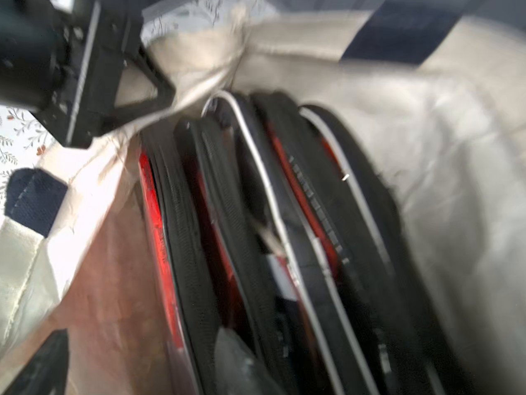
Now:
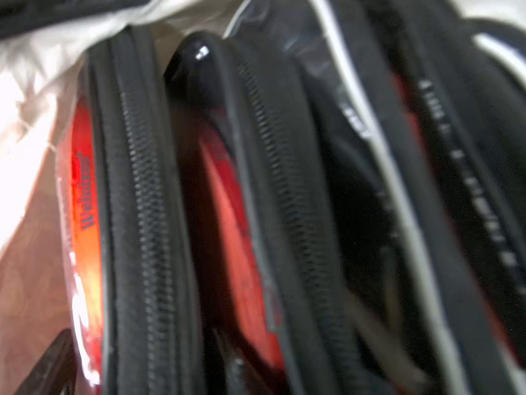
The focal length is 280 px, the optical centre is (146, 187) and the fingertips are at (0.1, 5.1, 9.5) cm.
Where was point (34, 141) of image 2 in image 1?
[119, 164]
